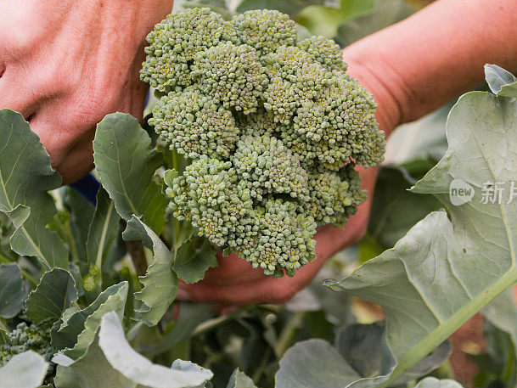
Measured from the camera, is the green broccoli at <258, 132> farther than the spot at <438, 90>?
no
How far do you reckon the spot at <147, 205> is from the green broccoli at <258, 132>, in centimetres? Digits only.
7.7
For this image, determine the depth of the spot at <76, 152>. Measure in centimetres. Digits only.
46.6
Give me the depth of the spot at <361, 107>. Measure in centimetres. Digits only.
44.7
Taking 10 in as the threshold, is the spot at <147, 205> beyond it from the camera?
yes
